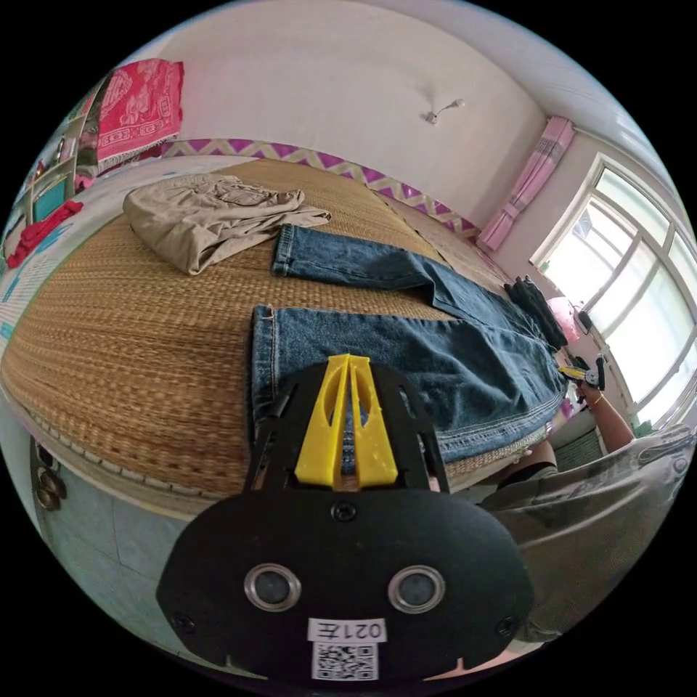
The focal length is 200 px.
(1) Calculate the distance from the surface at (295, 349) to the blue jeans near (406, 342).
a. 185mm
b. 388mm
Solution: a
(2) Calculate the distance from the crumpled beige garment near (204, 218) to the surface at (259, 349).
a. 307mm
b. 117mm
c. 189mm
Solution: a
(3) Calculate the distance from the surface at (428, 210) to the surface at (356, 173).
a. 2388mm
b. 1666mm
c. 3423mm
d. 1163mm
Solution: d
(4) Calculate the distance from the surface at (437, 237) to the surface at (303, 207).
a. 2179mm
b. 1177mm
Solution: b
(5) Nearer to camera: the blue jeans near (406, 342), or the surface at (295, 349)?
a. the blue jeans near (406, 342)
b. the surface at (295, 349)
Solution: b
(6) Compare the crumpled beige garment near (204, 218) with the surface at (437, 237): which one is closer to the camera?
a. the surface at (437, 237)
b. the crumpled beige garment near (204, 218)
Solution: b
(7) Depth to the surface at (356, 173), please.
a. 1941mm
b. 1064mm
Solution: a
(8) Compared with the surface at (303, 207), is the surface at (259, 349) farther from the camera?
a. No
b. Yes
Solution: a
